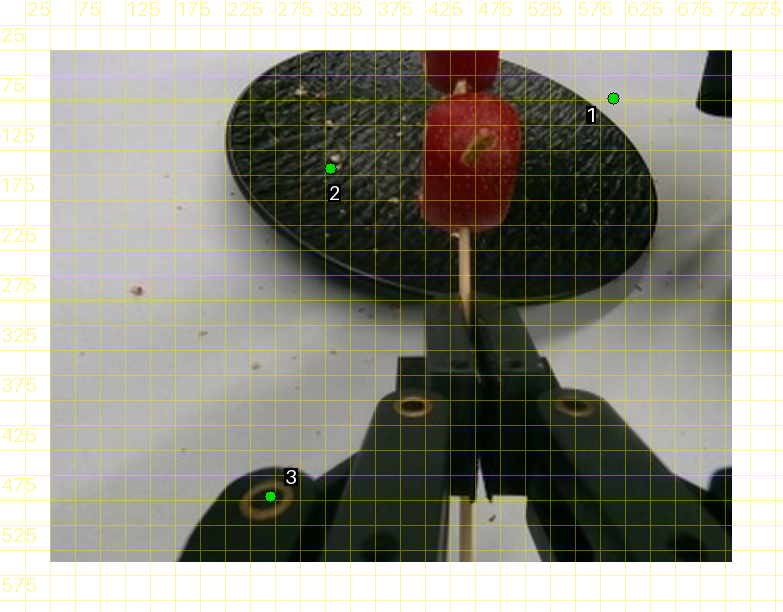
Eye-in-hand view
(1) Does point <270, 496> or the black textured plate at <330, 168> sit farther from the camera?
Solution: The black textured plate at <330, 168>.
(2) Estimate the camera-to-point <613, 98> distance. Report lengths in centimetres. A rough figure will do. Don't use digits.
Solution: Thirty-three centimetres.
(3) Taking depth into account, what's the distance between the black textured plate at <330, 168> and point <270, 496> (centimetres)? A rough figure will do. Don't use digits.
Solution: Eighteen centimetres.
